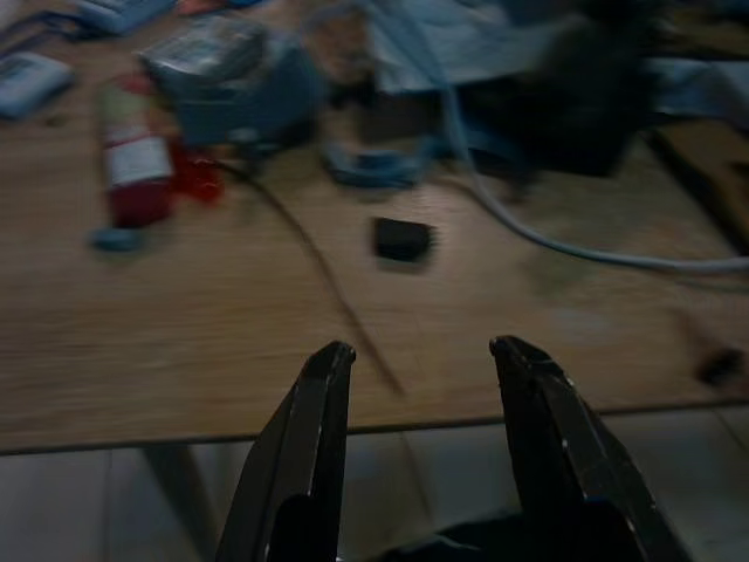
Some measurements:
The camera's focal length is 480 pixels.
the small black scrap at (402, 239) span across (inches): 0.8
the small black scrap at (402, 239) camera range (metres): 0.237
